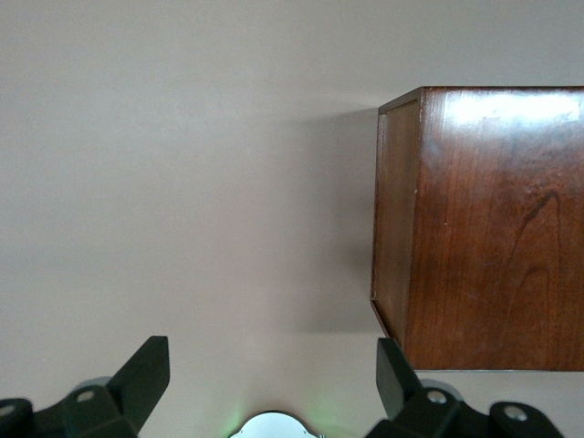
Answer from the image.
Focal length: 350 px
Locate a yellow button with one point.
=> There isn't a yellow button in this view.
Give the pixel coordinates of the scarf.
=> This image doesn't seem to have a scarf in it.
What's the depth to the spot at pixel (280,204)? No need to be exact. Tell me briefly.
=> 615 mm, roughly.
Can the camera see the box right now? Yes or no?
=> Yes
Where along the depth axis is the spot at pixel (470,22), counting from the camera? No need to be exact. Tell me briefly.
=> About 553 mm.
